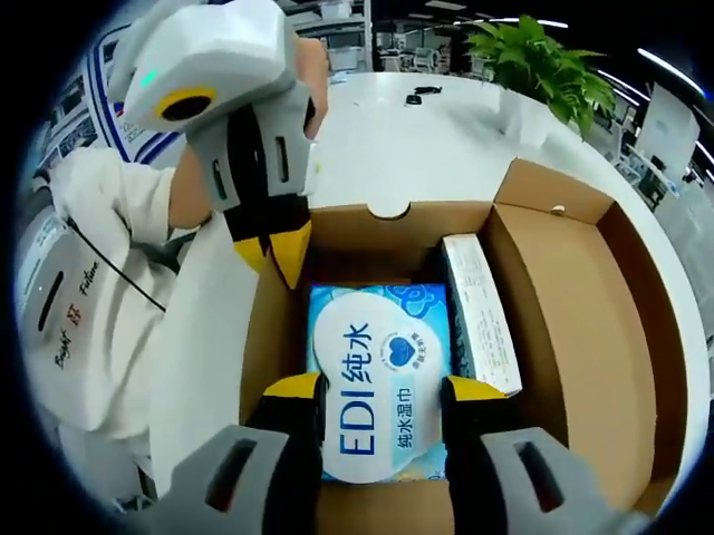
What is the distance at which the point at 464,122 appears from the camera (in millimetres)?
480

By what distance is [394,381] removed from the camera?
11.1 cm

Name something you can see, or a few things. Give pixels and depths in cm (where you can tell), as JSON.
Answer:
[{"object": "blue-and-white wall poster", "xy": [107, 61]}, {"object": "open shoe box", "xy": [580, 334]}, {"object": "leafy green plant", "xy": [536, 61]}, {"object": "white counter", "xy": [446, 145], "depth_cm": 38.8}]

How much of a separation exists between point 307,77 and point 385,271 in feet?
0.533

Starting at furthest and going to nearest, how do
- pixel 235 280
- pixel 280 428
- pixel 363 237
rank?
pixel 235 280, pixel 363 237, pixel 280 428

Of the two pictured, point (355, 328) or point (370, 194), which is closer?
point (355, 328)

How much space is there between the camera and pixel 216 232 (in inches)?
10.85

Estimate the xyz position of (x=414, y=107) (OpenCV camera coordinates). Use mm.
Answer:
(109, -465, 540)

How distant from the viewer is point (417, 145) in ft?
1.261

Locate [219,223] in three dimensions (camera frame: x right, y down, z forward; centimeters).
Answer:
(-23.1, -7.2, 28.6)

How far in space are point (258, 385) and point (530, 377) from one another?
0.149 m

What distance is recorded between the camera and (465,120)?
0.485m

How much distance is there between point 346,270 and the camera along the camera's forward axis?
20.2cm

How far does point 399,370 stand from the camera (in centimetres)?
11.4

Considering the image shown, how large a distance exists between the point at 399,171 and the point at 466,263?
0.233 metres

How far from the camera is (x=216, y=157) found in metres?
0.103

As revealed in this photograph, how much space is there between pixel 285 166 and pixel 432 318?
4.72 inches
